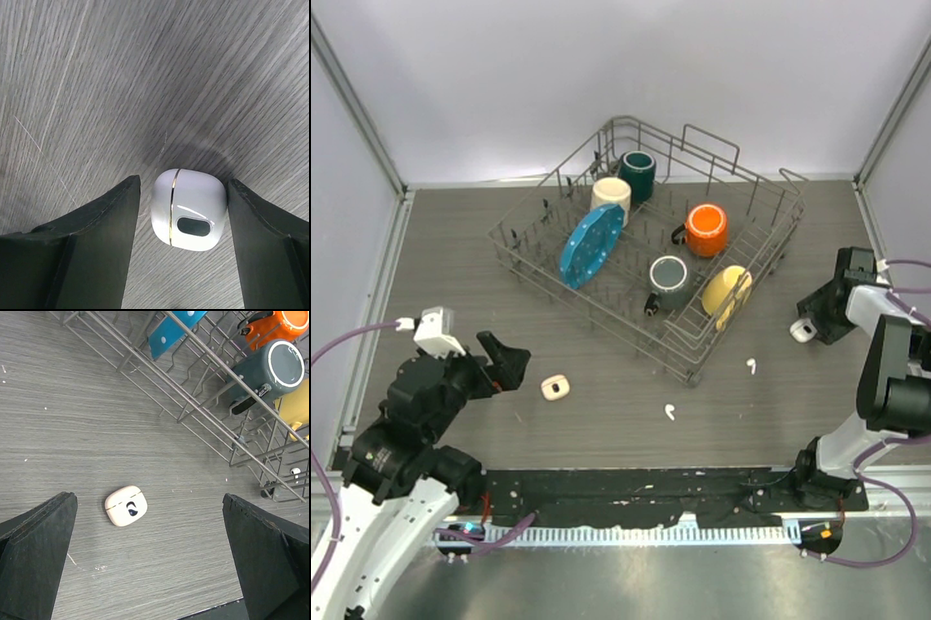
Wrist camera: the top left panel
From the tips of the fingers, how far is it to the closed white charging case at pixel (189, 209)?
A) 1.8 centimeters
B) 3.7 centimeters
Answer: A
